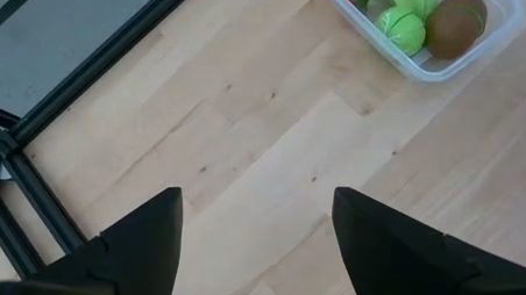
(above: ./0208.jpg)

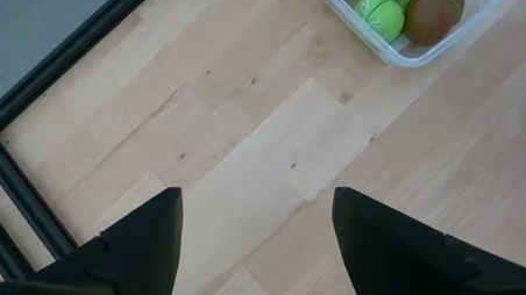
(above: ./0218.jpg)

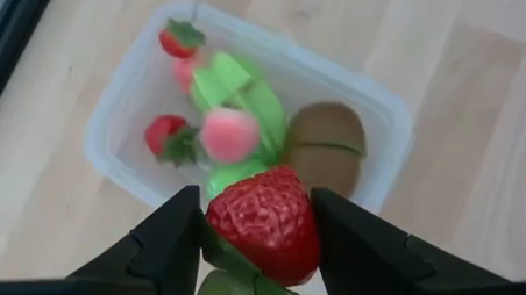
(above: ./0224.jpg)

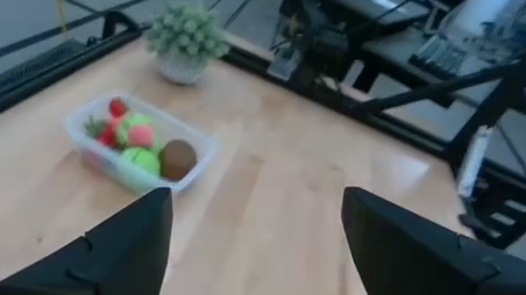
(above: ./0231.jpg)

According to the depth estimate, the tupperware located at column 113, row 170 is 44 cm from the camera.
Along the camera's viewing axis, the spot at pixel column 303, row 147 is 68 cm out.
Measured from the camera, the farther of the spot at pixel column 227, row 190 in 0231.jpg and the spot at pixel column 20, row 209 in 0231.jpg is the spot at pixel column 227, row 190 in 0231.jpg.
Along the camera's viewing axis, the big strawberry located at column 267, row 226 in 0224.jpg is 9 cm out.
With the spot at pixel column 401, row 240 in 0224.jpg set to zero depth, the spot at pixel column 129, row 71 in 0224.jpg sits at 15 cm.
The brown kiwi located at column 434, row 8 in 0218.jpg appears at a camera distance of 37 cm.
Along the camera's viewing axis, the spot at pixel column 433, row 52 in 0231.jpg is 117 cm out.
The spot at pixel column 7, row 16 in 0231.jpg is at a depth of 218 cm.
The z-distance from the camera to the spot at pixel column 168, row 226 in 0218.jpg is 8 cm.
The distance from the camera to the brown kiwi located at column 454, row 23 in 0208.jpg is 37 cm.
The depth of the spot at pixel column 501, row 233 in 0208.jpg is 37 cm.
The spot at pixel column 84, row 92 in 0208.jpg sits 44 cm from the camera.
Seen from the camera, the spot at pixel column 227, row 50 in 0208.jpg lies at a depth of 43 cm.
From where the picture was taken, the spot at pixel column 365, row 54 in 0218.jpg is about 41 cm away.
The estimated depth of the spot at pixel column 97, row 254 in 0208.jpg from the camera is 6 cm.
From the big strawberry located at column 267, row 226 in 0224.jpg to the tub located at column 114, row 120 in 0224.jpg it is 17 cm.
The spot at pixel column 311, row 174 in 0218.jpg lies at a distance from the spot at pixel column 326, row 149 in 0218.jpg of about 3 cm.
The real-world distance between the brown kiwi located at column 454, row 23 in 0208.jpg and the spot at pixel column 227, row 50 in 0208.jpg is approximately 23 cm.
